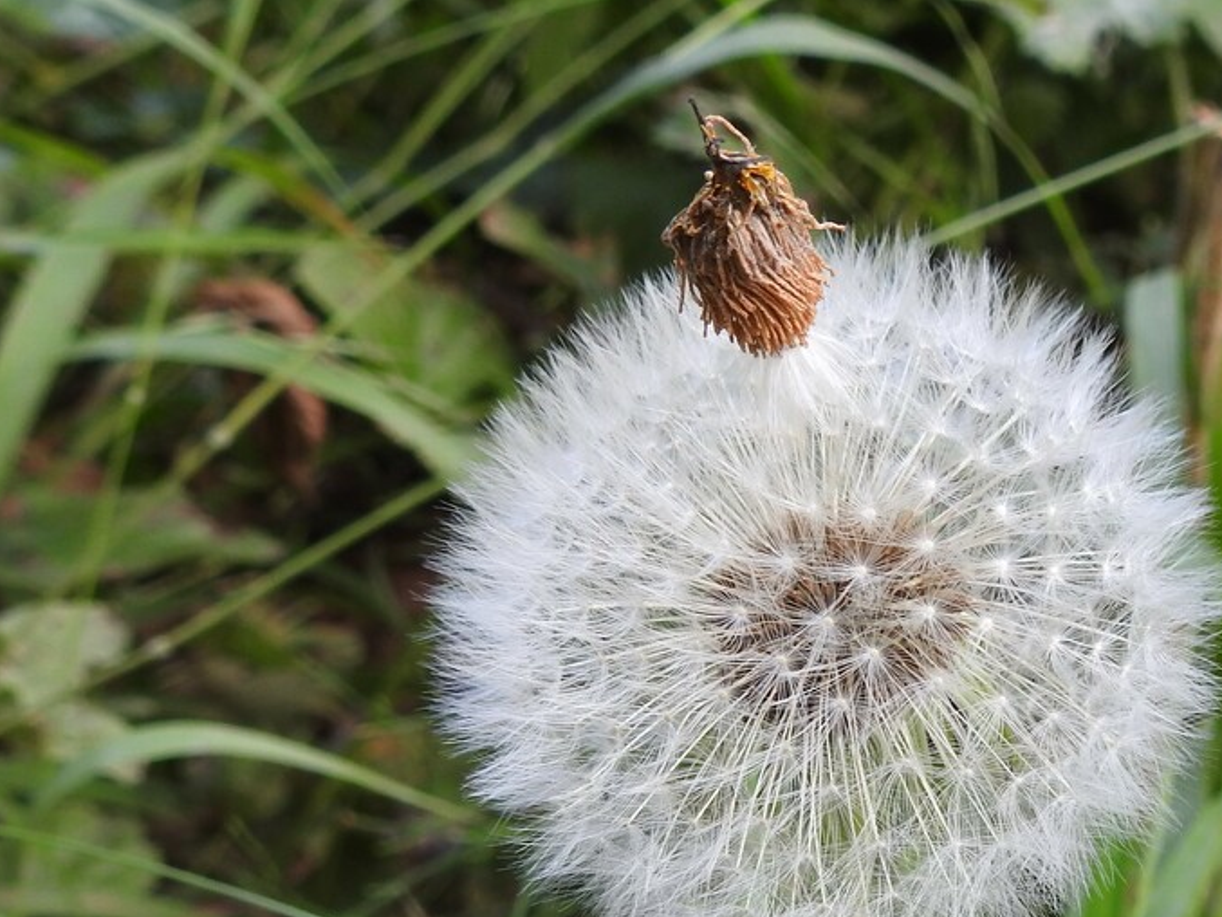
Grasp planning: width of the seed head center? about 15 mm
how long is the dried brown flower bract about 15 mm
Check whether the width of the dried brown flower bract is under 20 mm. Write 1 for yes and 0 for no. 1
